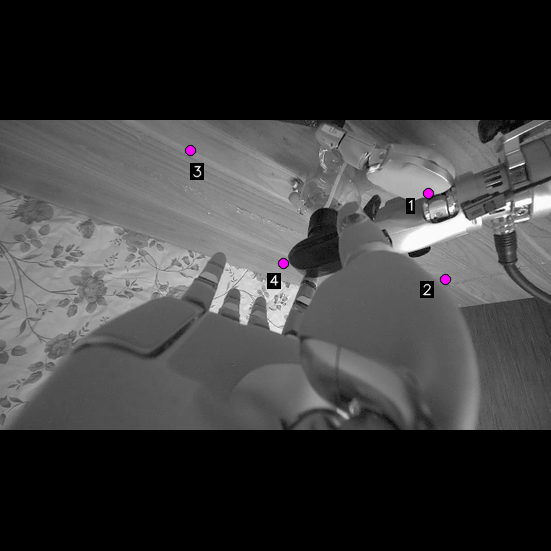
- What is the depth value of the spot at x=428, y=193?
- approx. 16.8 cm
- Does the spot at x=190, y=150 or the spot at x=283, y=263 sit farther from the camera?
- the spot at x=283, y=263
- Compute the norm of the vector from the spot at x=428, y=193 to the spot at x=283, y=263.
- approx. 42.3 cm
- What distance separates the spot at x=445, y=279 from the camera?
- approx. 51.8 cm
